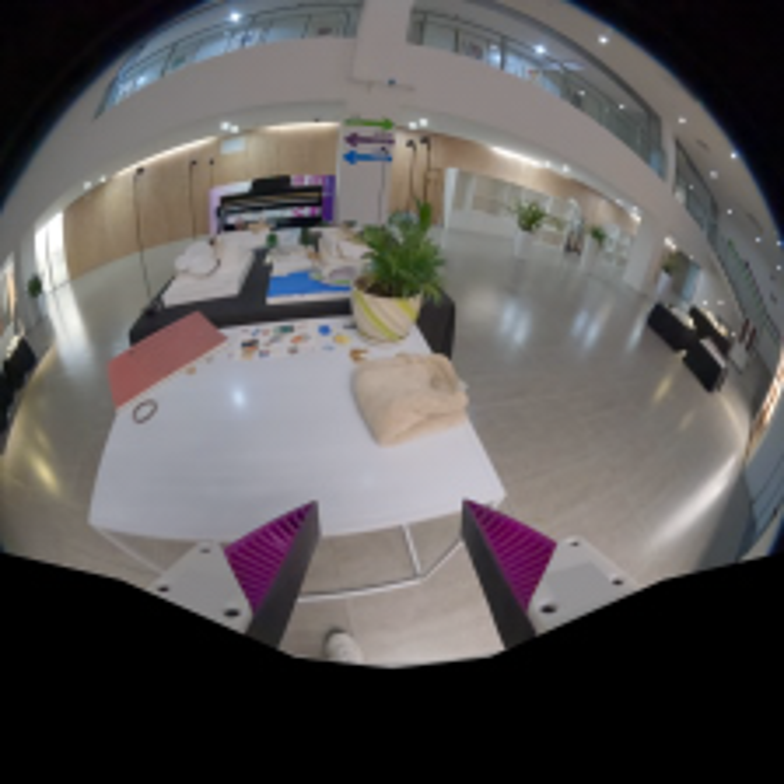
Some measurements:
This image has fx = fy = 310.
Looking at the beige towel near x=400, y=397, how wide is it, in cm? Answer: 19.6 cm.
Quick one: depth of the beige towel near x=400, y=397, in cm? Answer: 56.3 cm.
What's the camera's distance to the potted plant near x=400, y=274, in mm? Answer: 615 mm.
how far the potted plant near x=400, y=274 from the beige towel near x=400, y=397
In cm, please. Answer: 26.2 cm.
